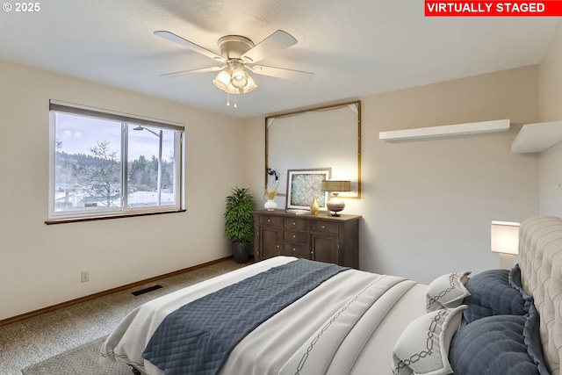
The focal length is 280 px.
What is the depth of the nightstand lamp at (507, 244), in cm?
216.2
